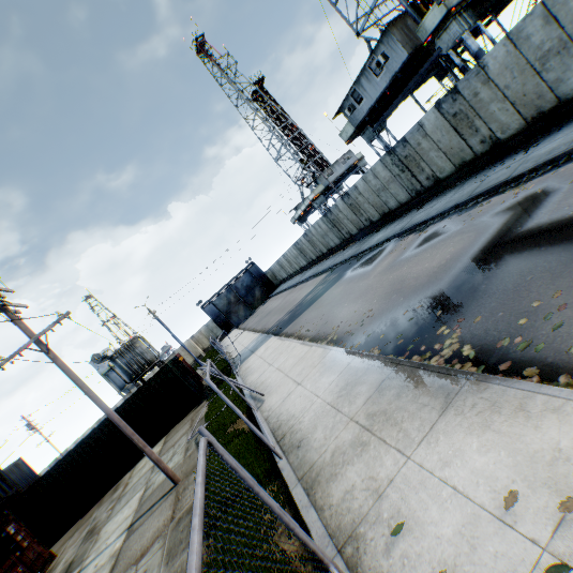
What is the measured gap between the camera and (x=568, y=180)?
7654 millimetres

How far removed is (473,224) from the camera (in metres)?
10.1

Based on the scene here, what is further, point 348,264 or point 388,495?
point 348,264

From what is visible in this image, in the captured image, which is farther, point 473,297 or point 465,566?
point 473,297

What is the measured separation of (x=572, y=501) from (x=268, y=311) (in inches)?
1405

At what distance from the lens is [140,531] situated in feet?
32.4

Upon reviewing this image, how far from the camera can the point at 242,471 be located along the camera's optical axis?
350cm

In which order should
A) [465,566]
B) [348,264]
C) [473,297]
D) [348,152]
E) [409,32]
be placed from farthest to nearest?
[348,152], [348,264], [409,32], [473,297], [465,566]

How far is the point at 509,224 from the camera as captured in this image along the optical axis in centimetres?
819

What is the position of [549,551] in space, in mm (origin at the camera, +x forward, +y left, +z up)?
(2513, -1951, -1949)

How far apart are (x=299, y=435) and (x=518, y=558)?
4904 mm

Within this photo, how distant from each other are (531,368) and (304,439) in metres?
4.28

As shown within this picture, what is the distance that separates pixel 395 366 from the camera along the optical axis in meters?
6.41

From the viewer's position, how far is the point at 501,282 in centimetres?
635

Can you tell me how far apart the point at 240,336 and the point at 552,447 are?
3328 centimetres

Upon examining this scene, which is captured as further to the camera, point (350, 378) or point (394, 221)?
point (394, 221)

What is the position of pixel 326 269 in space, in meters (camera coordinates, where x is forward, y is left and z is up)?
(28.27, -3.36, 1.46)

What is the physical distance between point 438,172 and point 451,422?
15.1 metres

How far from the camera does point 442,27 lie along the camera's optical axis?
15922mm

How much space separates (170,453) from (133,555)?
642 cm

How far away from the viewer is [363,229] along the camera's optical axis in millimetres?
25334

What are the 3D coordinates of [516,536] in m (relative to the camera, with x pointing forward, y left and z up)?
(2.75, -1.86, -2.01)

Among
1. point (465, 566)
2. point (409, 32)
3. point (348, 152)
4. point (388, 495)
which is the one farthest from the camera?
point (348, 152)
